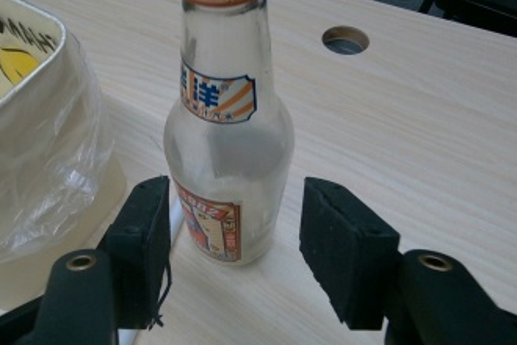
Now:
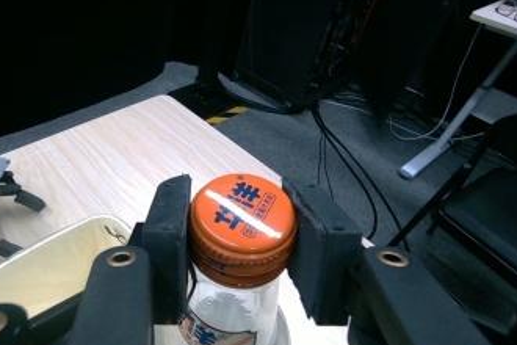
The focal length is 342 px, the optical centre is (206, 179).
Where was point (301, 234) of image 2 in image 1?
on the gripper
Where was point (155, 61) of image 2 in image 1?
out of view
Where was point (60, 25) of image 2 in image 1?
out of view
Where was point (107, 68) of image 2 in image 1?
out of view
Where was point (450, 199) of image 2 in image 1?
out of view
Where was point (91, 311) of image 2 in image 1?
on the gripper
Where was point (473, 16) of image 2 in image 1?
out of view
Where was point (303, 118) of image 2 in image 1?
out of view
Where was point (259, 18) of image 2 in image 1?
out of view
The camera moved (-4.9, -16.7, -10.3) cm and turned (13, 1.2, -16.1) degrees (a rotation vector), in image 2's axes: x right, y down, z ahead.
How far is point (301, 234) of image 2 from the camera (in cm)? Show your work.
In image 1: it moves with the camera, so can't triangulate
Depth by eye ≈ 8.5 cm
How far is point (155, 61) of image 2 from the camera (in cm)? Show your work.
In image 1: out of view, so can't triangulate
Depth by eye ≈ 163.7 cm
